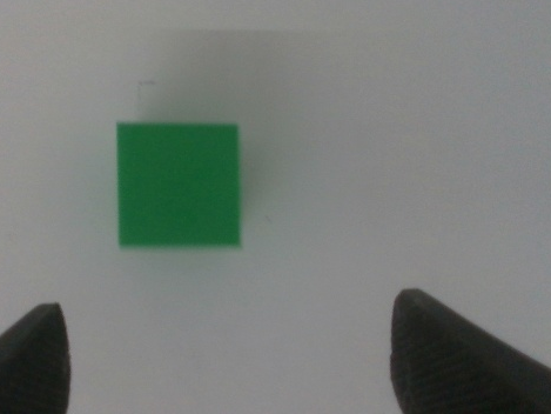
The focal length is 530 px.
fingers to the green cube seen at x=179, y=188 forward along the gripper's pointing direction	10.2 cm
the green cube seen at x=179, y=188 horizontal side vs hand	left
